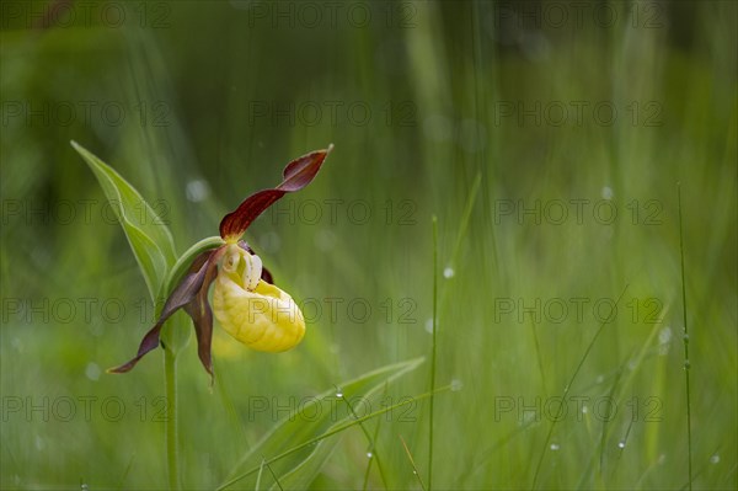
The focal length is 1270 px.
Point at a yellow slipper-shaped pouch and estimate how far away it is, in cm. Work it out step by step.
Pixel: (255, 305)
Endpoints: (223, 257), (288, 348)
Span in pixels = √((288 − 223)² + (348 − 257)²) = 112 px
True span ≈ 3.2 cm
Distance from the camera = focal length × true span / span in pixels = 1270 × 3.2 / 112 = 36.3 cm
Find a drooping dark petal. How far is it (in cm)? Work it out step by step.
Pixel: (204, 313)
Endpoints: (210, 379), (214, 251)
Span in pixels = √((214 − 210)² + (379 − 251)²) = 128 px
True span ≈ 3.8 cm
Distance from the camera = focal length × true span / span in pixels = 1270 × 3.8 / 128 = 37.7 cm
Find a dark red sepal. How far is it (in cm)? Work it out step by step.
Pixel: (172, 307)
Endpoints: (123, 372), (214, 250)
Span in pixels = √((214 − 123)² + (372 − 250)²) = 152 px
True span ≈ 4.4 cm
Distance from the camera = focal length × true span / span in pixels = 1270 × 4.4 / 152 = 36.8 cm
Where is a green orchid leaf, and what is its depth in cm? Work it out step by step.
Pixel: (137, 224)
Endpoints: (75, 142), (165, 292)
Span in pixels = √((165 − 75)² + (292 − 142)²) = 175 px
True span ≈ 5.0 cm
Distance from the camera = focal length × true span / span in pixels = 1270 × 5.0 / 175 = 36.3 cm
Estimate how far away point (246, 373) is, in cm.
51.2
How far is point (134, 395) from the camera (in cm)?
49.3
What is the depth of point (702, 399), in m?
0.459
